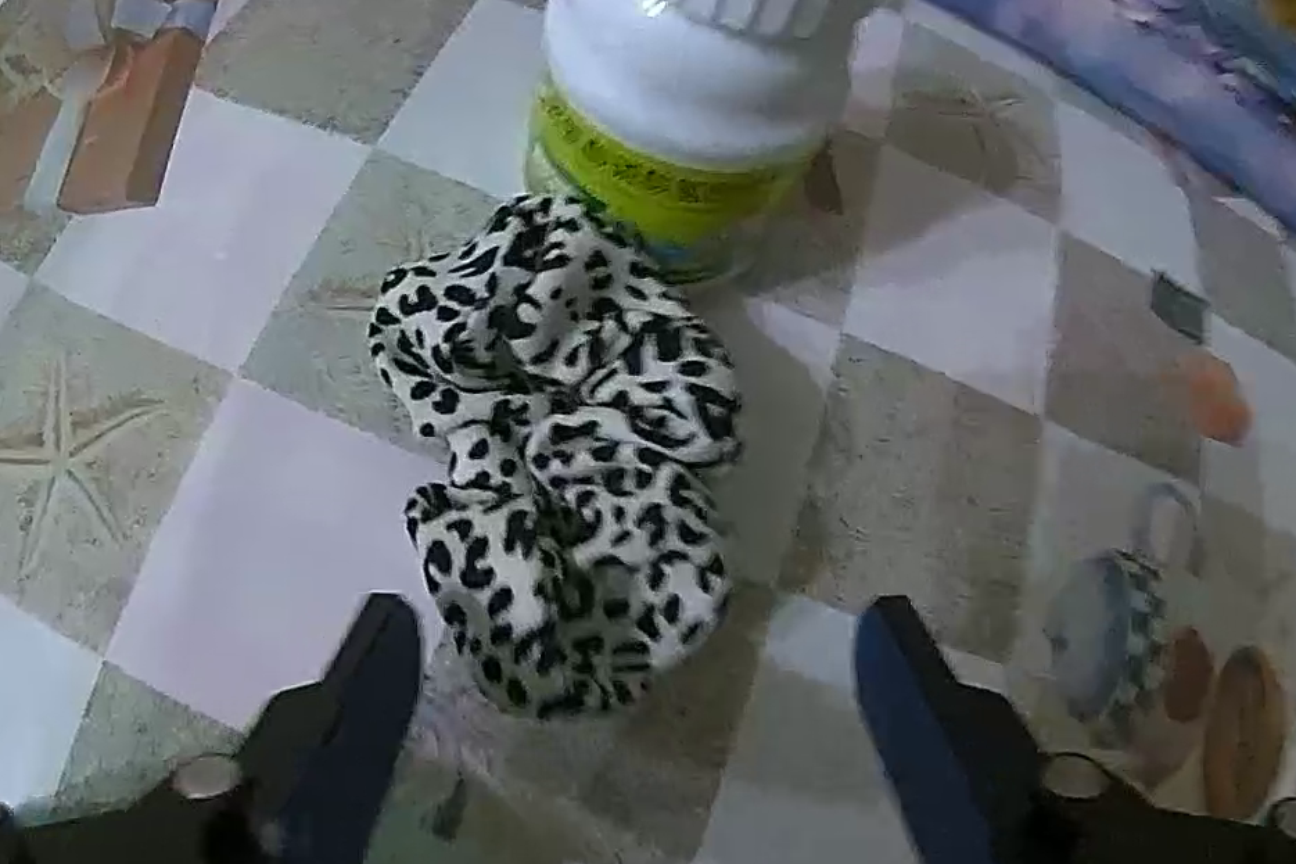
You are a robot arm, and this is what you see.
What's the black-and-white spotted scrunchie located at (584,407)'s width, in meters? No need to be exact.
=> About 0.05 m
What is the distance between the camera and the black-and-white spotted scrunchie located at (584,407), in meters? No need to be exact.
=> About 0.14 m
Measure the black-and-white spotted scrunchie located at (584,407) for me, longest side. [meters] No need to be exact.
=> About 0.10 m
